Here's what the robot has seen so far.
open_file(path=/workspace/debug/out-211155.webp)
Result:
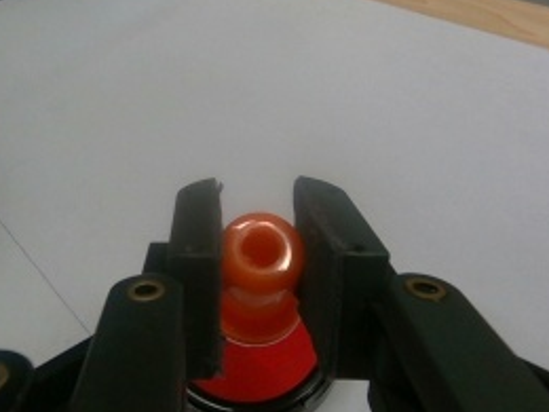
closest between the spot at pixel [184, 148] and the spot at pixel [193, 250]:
the spot at pixel [193, 250]
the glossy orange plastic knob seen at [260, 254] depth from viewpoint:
9.3 centimetres
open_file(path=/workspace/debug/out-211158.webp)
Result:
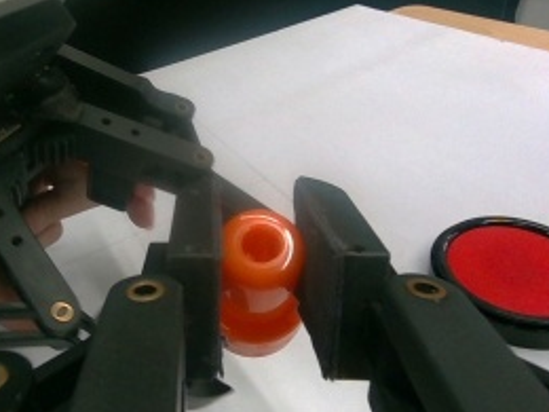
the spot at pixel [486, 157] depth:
31.0 centimetres
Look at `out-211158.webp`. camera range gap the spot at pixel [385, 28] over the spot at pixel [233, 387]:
31.4 centimetres
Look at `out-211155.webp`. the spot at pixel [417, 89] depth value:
27.4 centimetres
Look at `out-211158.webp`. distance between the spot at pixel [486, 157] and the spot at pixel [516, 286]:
12.2 centimetres
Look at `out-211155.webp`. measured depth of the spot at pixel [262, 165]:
23.5 centimetres
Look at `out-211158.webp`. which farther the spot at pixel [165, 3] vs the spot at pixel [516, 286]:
the spot at pixel [165, 3]
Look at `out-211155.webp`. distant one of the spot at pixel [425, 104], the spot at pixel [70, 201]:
the spot at pixel [425, 104]
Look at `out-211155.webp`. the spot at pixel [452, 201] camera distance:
21.8 centimetres
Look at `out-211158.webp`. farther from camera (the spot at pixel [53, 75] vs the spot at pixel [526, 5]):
the spot at pixel [526, 5]
